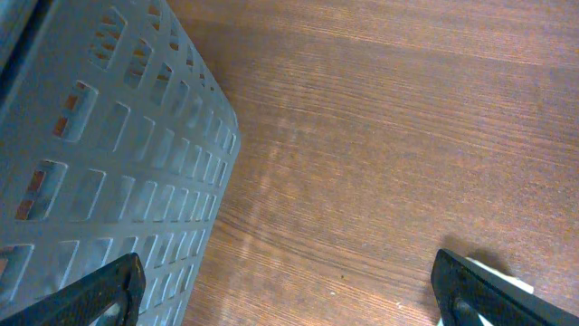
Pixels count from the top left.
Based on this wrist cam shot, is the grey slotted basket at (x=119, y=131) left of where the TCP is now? yes
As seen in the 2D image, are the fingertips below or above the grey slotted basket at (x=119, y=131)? below
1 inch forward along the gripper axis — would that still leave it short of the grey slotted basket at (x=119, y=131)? yes
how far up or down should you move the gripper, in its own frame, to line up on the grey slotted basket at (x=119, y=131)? 0.7 inches up
